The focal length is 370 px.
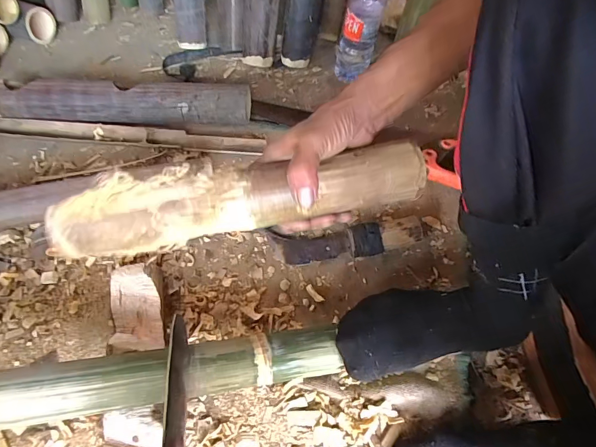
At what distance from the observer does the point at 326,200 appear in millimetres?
346

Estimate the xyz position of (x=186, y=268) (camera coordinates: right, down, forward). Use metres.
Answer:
(-0.174, 0.071, 0.554)

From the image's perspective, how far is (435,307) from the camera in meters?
0.45

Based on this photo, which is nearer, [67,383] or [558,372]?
[67,383]

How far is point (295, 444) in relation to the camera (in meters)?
0.45

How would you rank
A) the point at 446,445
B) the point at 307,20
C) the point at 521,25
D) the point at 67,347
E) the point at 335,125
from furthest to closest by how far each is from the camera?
the point at 307,20
the point at 67,347
the point at 446,445
the point at 335,125
the point at 521,25

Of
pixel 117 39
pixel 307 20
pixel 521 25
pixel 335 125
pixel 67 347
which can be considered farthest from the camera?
pixel 117 39

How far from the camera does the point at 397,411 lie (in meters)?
0.47

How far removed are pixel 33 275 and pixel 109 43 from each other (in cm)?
59.7

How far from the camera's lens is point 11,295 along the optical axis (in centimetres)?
50.1

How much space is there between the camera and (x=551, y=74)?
0.22 metres

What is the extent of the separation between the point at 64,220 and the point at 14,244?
1.054ft

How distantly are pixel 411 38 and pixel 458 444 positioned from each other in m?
0.43

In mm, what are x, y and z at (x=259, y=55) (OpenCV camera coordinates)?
(-82, -353, 765)

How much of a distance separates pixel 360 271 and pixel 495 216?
0.29 metres

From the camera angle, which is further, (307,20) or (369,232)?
(307,20)

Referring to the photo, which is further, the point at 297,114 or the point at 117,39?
the point at 117,39

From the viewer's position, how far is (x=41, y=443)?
1.361 feet

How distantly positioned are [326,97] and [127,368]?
2.085 feet

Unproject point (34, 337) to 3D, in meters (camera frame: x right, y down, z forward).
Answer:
(-0.368, 0.160, 0.479)

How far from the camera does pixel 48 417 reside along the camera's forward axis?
1.154ft

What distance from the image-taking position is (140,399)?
379mm

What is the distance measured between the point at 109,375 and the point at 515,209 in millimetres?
413
